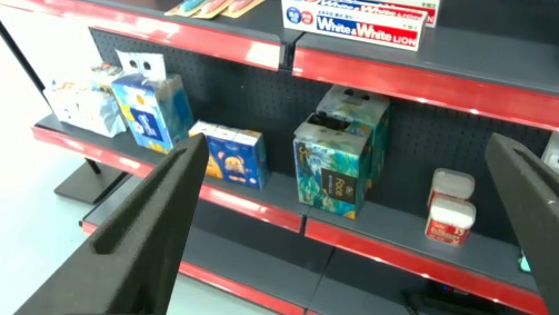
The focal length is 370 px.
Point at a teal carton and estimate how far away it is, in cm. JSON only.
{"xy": [333, 150], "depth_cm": 65.6}
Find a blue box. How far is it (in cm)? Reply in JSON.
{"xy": [152, 100], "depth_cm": 77.3}
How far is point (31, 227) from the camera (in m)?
1.206
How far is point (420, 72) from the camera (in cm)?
46.7
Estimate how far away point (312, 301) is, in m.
0.965
